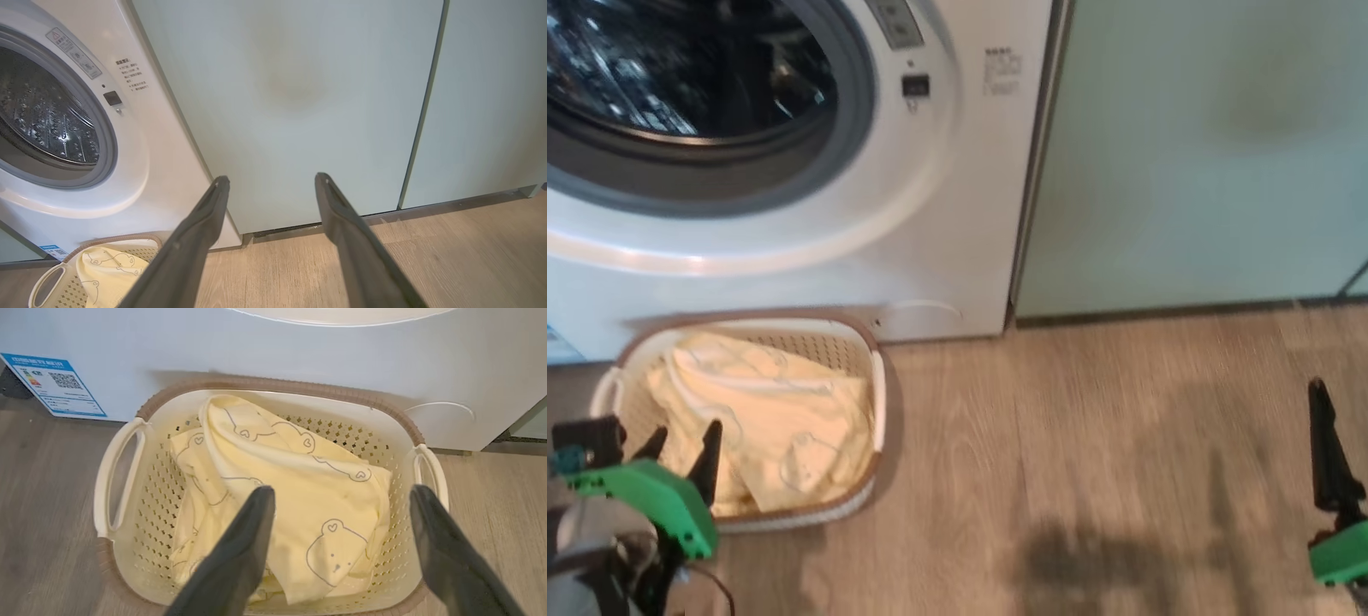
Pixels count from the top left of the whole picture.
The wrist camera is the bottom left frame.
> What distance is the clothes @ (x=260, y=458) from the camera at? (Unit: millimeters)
354 mm
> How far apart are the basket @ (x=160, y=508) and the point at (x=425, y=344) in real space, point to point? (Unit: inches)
12.3 in
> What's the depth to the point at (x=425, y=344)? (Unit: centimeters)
29.8 cm
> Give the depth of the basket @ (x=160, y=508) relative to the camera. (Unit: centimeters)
39.6 cm
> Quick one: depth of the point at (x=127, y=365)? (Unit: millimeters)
384 mm
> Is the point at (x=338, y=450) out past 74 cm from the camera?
no
